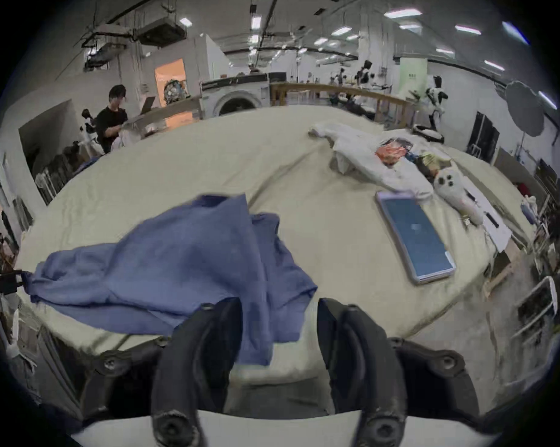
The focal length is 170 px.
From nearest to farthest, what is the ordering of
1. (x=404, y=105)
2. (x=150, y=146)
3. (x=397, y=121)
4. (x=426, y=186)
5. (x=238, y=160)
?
(x=426, y=186)
(x=238, y=160)
(x=150, y=146)
(x=404, y=105)
(x=397, y=121)

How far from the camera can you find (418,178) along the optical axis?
247 millimetres

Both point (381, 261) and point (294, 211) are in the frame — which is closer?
point (381, 261)

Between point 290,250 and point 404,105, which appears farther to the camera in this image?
point 404,105

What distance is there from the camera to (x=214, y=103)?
1204mm

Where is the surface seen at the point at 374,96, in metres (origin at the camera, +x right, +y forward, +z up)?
(0.970, 1.280, 1.307)

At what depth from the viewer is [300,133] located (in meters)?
0.463

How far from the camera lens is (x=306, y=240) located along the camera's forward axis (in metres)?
0.202

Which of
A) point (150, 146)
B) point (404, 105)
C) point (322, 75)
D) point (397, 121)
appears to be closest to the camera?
point (150, 146)

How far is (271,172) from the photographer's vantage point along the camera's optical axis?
0.306m

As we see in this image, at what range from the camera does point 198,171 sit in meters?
0.336

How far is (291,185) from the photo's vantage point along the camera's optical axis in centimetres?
27.5

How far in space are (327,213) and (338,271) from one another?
0.281 feet

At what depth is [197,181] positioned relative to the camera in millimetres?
310

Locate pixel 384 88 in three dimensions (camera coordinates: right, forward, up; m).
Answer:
(2.457, 2.718, 3.168)

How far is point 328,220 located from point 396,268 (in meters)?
0.105

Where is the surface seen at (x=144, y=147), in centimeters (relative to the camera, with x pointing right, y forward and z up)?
(-64.1, 60.0, 36.1)

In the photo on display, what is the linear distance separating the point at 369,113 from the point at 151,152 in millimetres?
4404

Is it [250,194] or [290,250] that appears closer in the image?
[290,250]

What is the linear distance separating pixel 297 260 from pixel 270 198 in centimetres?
11.0

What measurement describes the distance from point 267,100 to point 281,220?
1.514 m

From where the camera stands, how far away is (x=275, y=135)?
0.460m

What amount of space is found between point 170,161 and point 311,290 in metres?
0.485
